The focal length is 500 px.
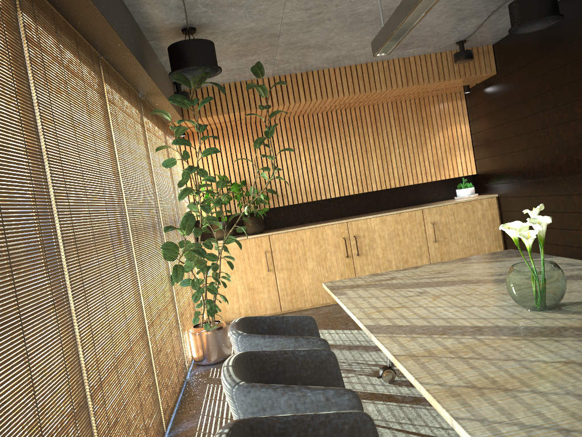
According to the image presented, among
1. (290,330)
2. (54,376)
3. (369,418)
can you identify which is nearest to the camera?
(369,418)

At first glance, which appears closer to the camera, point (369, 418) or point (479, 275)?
point (369, 418)

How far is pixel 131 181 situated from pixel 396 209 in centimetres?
519

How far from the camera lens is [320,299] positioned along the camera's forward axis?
786cm

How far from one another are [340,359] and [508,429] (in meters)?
3.82

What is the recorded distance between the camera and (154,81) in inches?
195

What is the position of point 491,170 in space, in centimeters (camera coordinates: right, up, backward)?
(323, 76, -810)

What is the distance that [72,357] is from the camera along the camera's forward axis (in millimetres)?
2429

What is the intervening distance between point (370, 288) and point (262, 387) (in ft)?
6.06

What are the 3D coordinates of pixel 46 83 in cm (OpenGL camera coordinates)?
(-131, 72, -269)

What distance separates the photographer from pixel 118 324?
3261 millimetres

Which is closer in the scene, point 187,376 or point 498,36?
point 187,376

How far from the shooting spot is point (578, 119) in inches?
231

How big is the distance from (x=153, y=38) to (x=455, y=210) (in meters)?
5.26

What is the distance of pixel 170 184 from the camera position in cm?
656

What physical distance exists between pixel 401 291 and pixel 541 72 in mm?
4309

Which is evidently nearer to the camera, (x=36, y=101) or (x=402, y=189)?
(x=36, y=101)

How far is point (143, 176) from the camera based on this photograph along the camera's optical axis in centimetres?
489

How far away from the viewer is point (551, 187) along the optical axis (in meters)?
6.61

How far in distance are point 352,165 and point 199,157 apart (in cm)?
255

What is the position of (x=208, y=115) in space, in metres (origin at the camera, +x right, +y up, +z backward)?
(-1.16, 1.46, -7.13)

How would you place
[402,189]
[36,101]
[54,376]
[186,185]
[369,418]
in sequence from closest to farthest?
[369,418]
[54,376]
[36,101]
[186,185]
[402,189]

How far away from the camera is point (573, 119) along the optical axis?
5.94 meters
